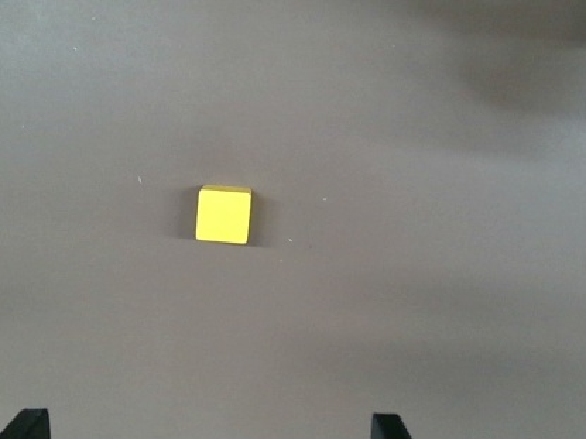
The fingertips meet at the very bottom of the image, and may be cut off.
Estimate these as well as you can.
(1) Report fingertip-to-yellow block range. (in inches) Tell me briefly.
Solution: Distance from the fingertips to the yellow block: 14.6 inches.
